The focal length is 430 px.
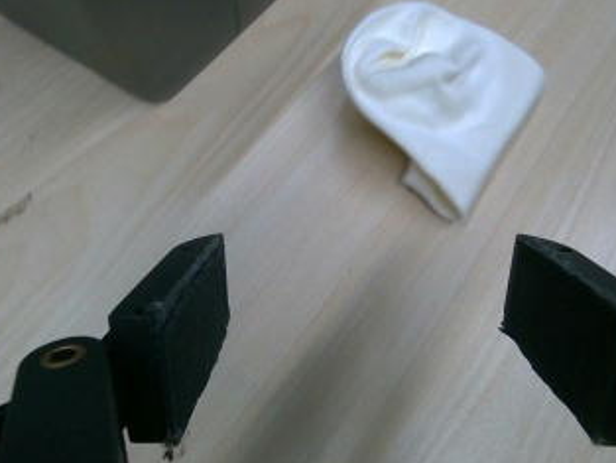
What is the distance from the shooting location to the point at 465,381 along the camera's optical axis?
153 mm

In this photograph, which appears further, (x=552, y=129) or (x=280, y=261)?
(x=552, y=129)

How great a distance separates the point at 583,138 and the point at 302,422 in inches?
6.86

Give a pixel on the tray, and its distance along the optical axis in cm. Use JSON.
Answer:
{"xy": [134, 42], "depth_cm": 16.1}

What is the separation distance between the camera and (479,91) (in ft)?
0.599

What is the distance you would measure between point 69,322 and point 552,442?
0.179 m

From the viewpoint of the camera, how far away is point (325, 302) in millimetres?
163

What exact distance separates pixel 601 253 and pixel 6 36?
0.931 ft

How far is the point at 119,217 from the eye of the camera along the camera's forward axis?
17.5cm

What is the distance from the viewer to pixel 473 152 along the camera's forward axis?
173mm

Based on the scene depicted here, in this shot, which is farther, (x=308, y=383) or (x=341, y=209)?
(x=341, y=209)

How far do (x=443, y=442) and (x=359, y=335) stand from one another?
47 mm

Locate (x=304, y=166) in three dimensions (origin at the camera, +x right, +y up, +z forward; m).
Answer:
(-0.001, 0.028, 0.184)

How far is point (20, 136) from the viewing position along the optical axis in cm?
18.8

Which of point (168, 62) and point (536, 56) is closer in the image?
point (168, 62)

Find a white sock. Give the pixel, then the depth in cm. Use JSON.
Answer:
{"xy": [445, 89], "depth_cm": 17.3}

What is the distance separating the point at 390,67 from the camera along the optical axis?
17.4 cm

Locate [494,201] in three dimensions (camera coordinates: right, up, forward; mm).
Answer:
(80, 13, 178)

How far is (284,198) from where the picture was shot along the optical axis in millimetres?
179
